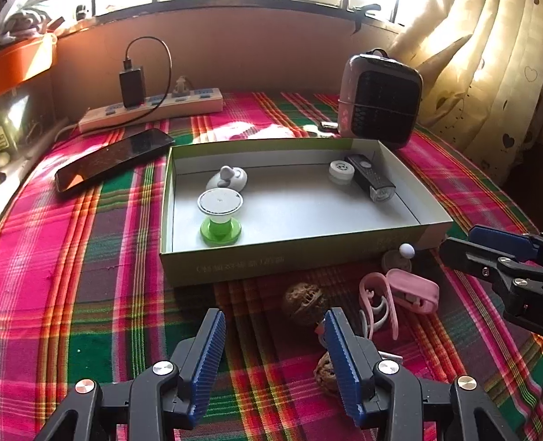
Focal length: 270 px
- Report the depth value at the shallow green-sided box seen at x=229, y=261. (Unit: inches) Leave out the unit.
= 7
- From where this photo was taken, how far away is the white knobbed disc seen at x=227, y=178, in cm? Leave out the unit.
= 24
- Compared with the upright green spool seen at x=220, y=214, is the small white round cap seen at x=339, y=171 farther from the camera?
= Yes.
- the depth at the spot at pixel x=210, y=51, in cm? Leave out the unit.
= 49
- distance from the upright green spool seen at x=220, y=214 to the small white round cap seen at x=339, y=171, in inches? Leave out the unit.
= 6
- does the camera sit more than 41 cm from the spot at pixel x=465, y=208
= No.
